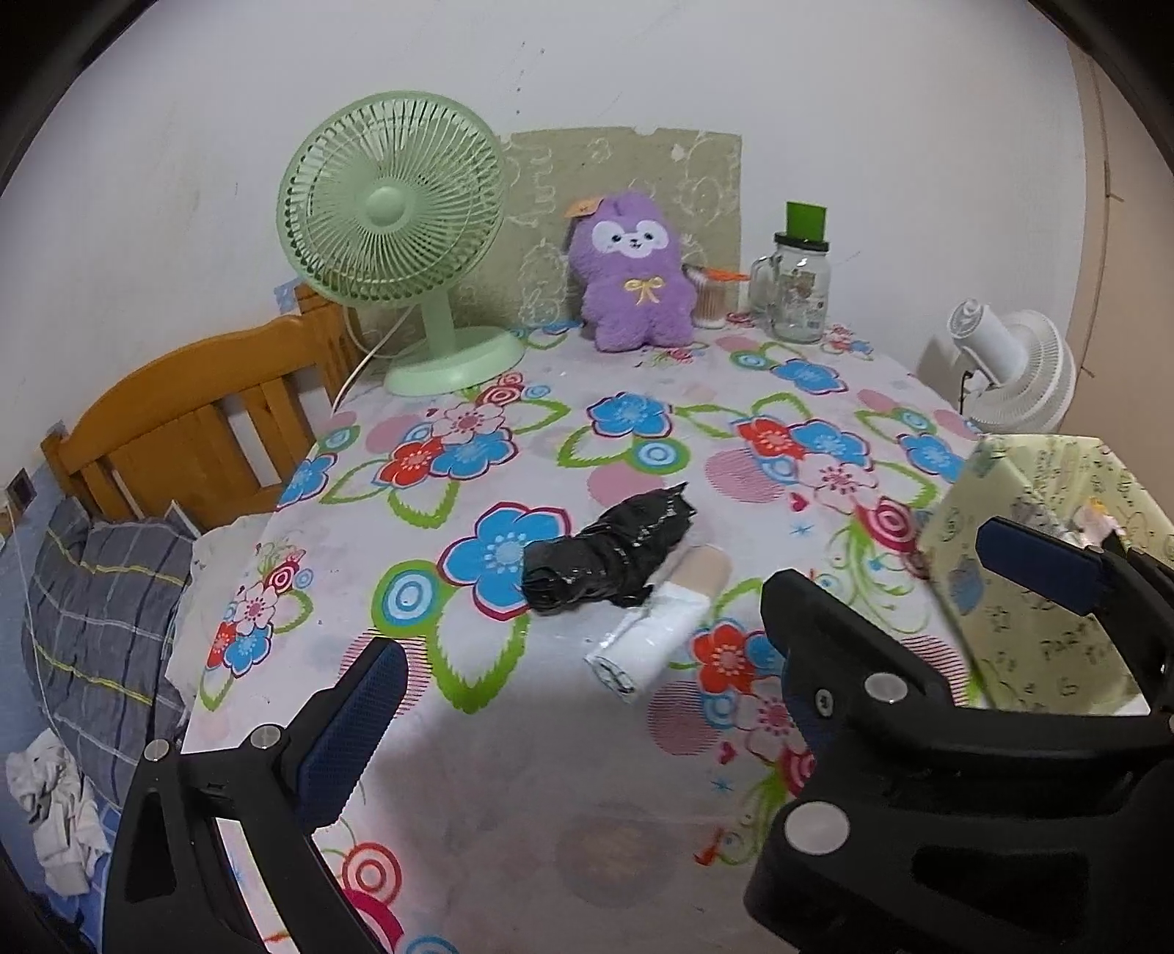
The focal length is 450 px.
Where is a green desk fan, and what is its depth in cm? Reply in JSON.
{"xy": [400, 234], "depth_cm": 30.5}
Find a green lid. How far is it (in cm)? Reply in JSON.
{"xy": [806, 223], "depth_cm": 41.6}
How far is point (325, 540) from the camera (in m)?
0.29
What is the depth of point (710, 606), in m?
0.22
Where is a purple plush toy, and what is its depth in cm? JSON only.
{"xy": [635, 274], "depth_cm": 45.7}
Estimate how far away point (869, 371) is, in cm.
45.1
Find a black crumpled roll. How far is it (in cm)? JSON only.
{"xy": [612, 563], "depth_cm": 21.6}
